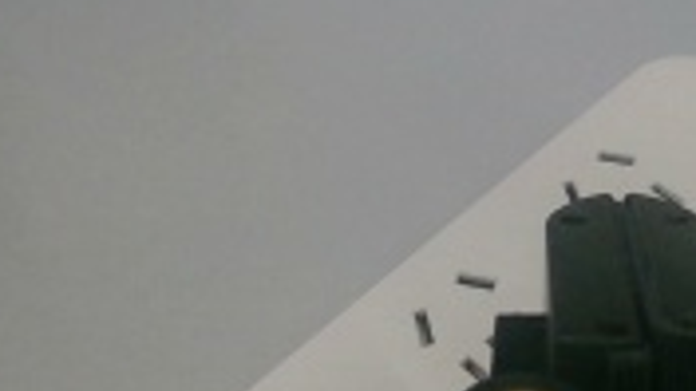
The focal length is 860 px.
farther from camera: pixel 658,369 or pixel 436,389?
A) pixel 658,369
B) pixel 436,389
B)
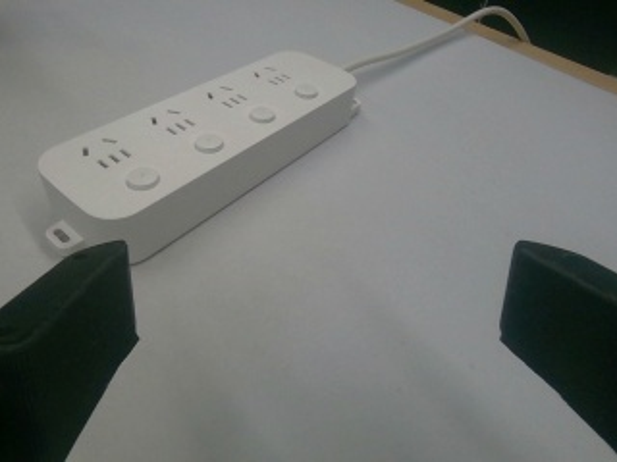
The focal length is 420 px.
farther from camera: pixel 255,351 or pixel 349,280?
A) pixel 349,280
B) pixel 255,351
A)
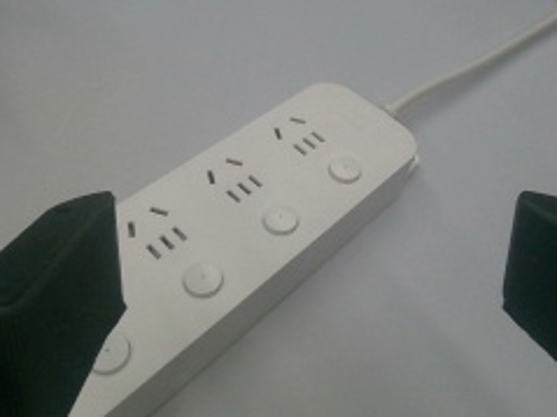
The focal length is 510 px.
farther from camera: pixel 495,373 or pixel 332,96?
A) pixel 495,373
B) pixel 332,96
B)
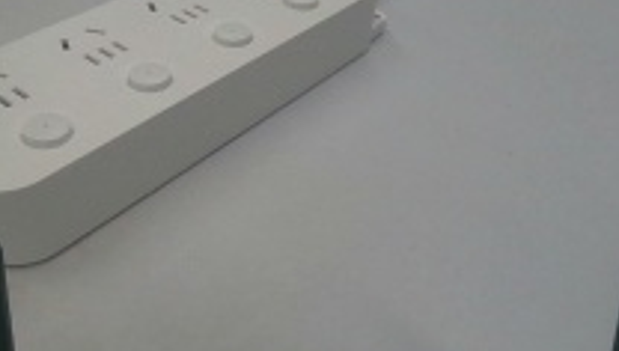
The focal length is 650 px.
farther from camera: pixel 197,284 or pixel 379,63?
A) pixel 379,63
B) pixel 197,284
A)
